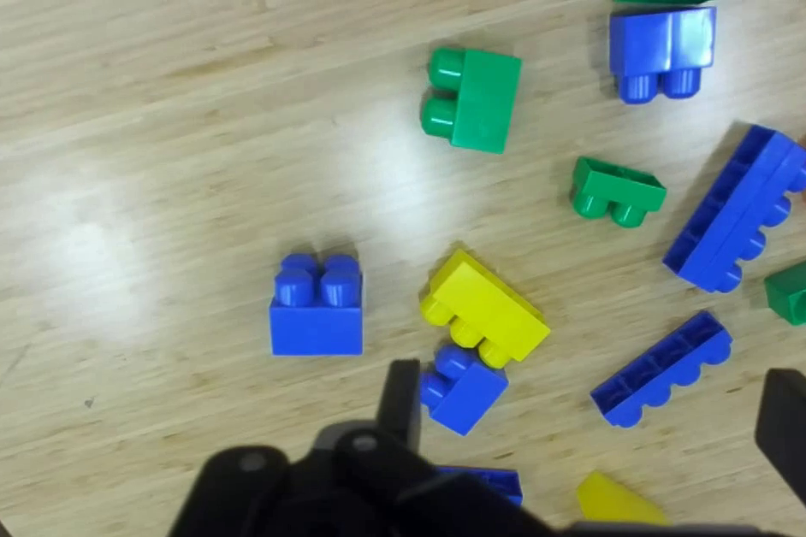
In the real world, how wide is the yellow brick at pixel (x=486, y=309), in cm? about 6.3 centimeters
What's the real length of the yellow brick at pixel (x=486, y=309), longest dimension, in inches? about 4.0 inches
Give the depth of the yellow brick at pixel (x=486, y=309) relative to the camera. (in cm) about 48.9 centimeters
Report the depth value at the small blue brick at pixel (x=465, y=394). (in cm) about 52.1 centimeters
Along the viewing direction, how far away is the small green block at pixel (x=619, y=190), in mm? about 460 millimeters
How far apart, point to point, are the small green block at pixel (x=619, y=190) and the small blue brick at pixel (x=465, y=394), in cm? about 20.4 centimeters
